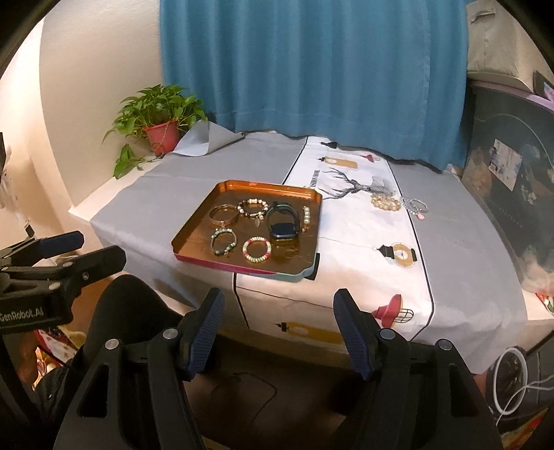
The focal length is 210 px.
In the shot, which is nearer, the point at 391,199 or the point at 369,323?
the point at 369,323

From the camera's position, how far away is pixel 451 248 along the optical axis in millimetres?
348

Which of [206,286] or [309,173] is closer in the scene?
[206,286]

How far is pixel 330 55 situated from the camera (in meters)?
0.54

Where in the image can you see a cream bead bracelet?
[385, 203]

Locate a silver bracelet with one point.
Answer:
[414,205]

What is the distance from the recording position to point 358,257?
0.34m

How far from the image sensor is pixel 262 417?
20.09 inches

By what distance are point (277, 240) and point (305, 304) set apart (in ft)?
0.40

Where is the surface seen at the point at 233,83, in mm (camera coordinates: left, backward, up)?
(181, -696, 614)

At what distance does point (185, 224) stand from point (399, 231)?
43.2 centimetres

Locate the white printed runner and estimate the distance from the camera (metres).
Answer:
(350, 239), 0.377 metres

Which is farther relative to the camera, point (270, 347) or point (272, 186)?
point (270, 347)

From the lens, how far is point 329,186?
524 millimetres

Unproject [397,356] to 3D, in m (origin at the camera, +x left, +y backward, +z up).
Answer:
(-0.045, -0.061, -0.046)

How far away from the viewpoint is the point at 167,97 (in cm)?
58.6

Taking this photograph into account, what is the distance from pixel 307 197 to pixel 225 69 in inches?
26.29

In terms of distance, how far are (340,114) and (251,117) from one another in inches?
14.14

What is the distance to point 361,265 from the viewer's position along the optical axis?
330 mm

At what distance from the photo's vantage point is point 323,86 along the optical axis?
641mm
